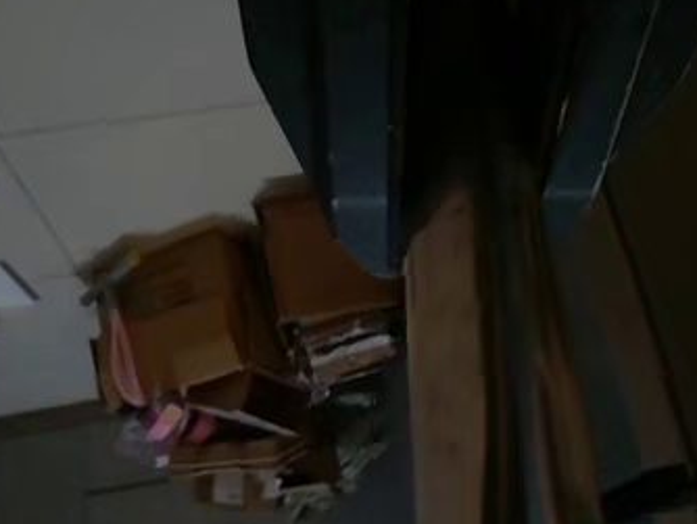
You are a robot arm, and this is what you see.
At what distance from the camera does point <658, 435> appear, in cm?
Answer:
Maybe 68.7 centimetres.
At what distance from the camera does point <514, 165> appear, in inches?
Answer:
The camera is 3.1 inches from point <514, 165>.
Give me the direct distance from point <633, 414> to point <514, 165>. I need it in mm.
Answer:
That's roughly 672 millimetres.
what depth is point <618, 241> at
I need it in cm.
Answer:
76.2 centimetres.
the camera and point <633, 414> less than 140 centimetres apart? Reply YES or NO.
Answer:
YES
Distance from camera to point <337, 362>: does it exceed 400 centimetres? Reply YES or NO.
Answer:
NO
